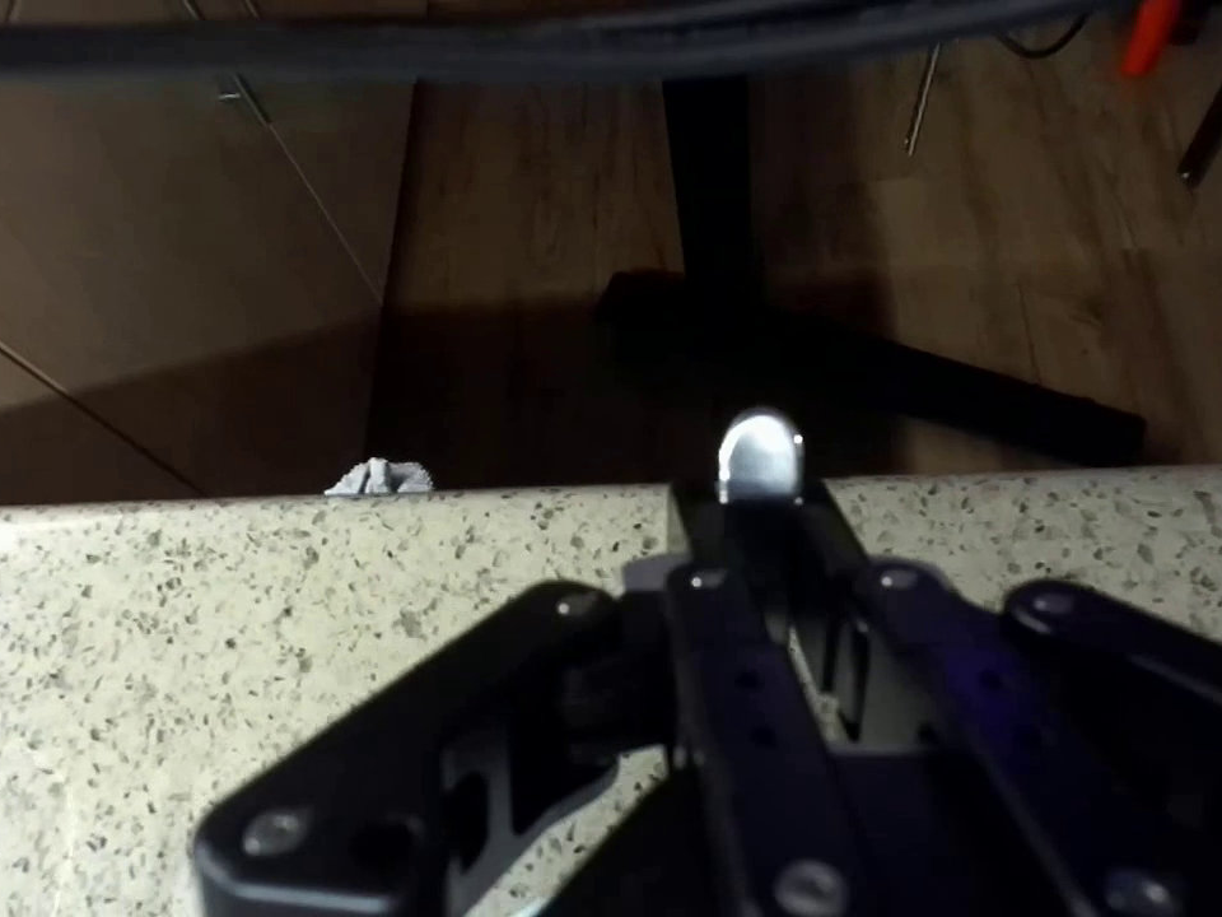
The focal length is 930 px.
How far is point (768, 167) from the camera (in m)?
1.378
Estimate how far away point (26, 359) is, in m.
0.611
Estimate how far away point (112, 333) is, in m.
0.699
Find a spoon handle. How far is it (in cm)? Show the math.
Location: (760, 457)
Endpoints: (760, 408), (760, 499)
Size in pixels = 499 - 408 = 91 px
Real size ~ 1.6 cm
Depth = focal length * real size / size in pixels = 930 * 1.6 / 91 = 16.4 cm
